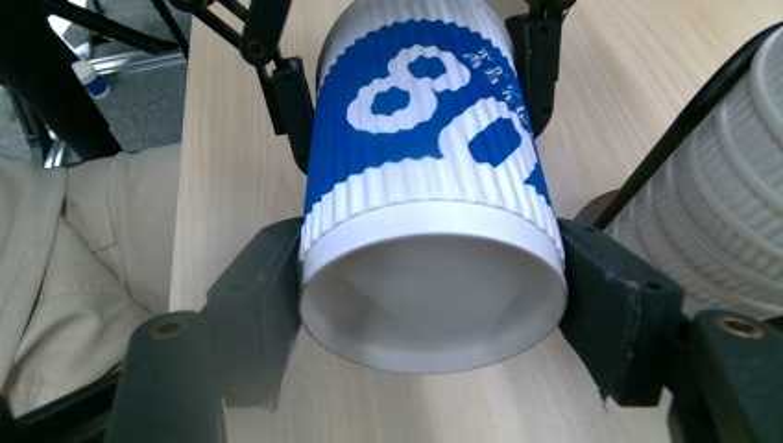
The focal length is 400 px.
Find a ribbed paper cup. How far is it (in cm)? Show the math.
Position in the image: (433, 281)
Opposite edges: (309, 186), (543, 186)
Size in the image = 543 - 309 = 234 px
Real size ≈ 5.1 cm
Distance from the camera = focal length × real size / size in the image = 400 × 5.1 / 234 = 8.7 cm
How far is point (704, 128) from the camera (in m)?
0.140
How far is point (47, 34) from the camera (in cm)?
37.0
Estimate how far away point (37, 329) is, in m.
0.275
